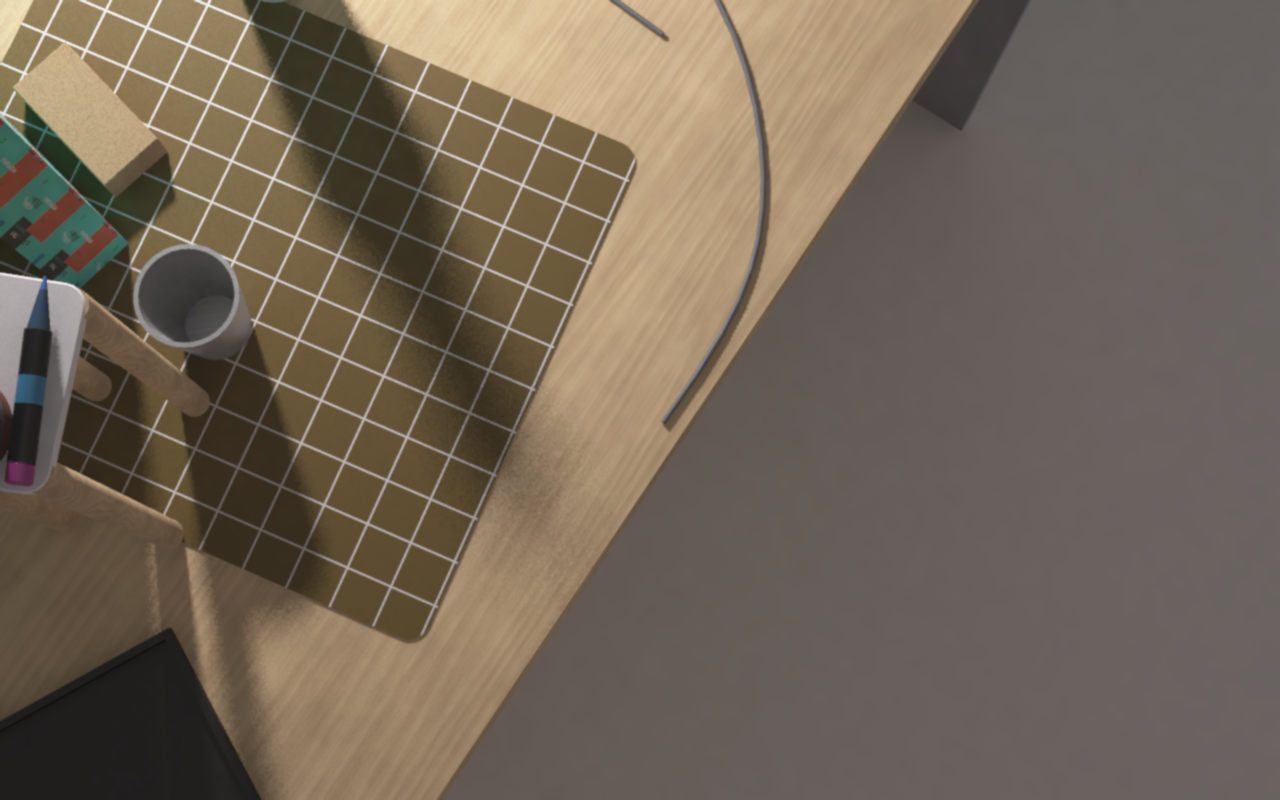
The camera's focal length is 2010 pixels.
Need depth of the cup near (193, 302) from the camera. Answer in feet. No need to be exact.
Seen from the camera, the cup near (193, 302) lies at a depth of 4 feet.

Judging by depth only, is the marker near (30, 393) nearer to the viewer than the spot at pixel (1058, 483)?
yes

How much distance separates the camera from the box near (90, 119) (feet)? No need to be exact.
The distance from the camera to the box near (90, 119) is 4 feet.

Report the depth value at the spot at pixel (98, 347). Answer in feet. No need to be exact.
The camera is separated from the spot at pixel (98, 347) by 4 feet.

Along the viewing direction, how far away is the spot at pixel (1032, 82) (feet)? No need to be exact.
The range from the camera to the spot at pixel (1032, 82) is 7 feet.

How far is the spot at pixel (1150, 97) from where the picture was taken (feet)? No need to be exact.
The estimated depth of the spot at pixel (1150, 97) from the camera is 7 feet.

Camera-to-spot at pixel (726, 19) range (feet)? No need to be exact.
The scene depth at the spot at pixel (726, 19) is 5 feet.

